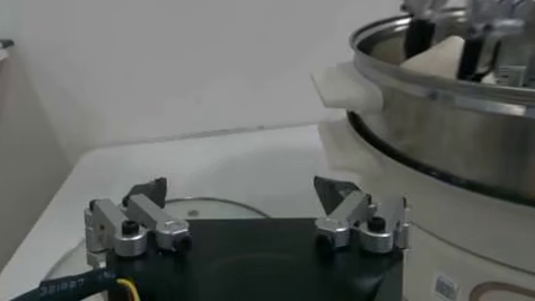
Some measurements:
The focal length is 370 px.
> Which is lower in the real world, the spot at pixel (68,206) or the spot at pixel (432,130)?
The spot at pixel (68,206)
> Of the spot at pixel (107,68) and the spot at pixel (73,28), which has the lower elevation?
The spot at pixel (107,68)
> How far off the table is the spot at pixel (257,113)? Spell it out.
Three centimetres
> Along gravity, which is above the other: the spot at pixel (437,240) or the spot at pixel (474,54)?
The spot at pixel (474,54)
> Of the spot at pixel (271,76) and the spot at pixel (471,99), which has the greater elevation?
The spot at pixel (471,99)
